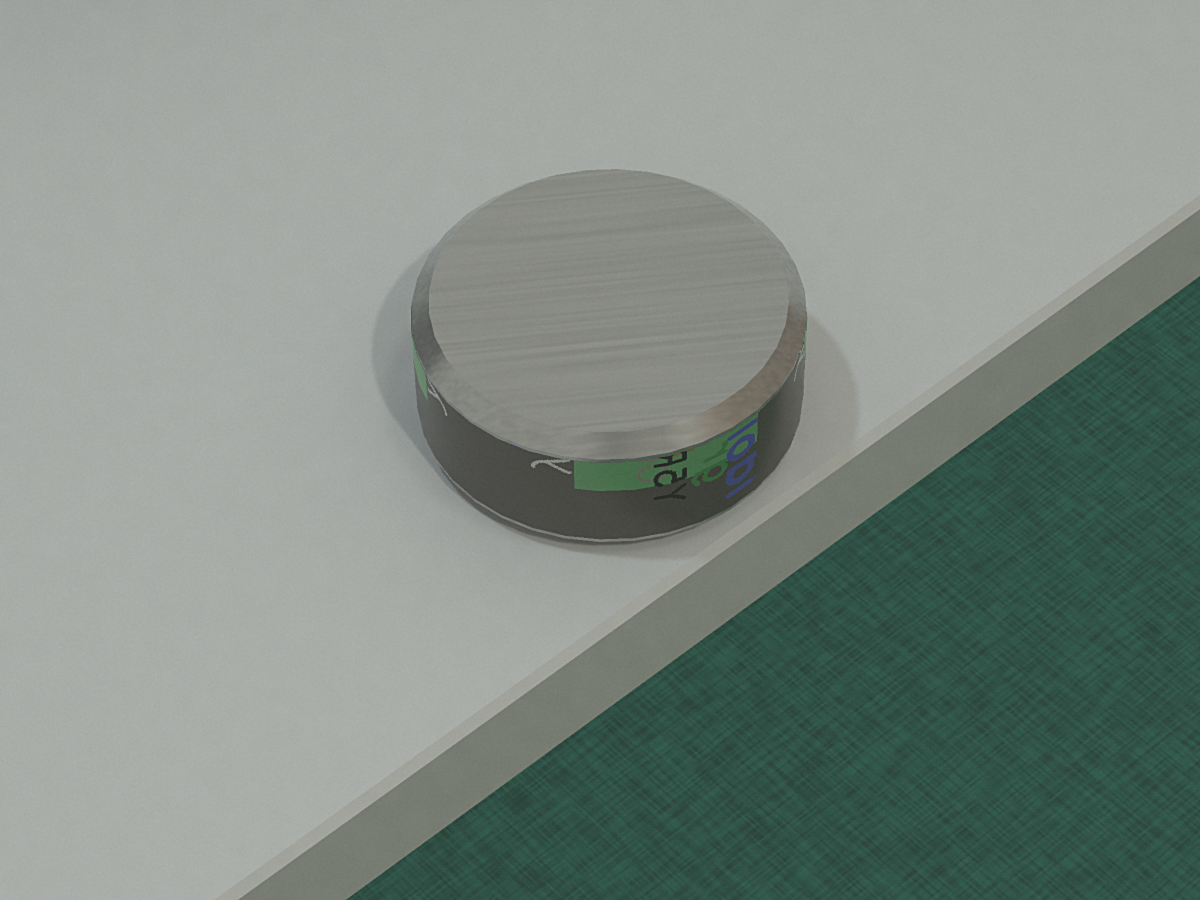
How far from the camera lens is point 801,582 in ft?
5.319

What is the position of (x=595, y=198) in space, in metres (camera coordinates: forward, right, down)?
(0.740, -0.001, -0.055)

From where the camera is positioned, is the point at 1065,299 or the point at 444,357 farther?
the point at 1065,299

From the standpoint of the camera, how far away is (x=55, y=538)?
2.378 ft

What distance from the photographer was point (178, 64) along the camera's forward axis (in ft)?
2.693

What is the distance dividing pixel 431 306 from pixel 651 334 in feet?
0.156

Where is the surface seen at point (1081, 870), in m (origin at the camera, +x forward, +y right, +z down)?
(1.513, 0.216, 0.188)

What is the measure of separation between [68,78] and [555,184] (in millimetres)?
144

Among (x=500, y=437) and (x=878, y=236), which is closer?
(x=500, y=437)

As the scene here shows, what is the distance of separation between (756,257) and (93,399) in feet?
0.496

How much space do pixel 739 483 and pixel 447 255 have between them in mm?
80

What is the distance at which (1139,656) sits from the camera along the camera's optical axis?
159.0 cm

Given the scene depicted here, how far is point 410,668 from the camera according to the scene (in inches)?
27.60

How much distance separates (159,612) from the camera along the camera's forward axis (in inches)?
28.00

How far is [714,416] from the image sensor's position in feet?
2.298

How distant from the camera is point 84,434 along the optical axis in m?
0.744
